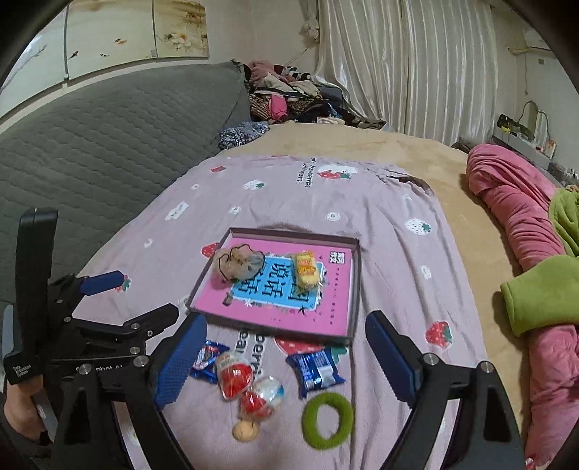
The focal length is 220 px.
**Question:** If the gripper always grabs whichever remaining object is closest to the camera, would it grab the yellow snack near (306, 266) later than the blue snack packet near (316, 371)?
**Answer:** Yes

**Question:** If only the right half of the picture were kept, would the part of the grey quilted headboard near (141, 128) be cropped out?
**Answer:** Yes

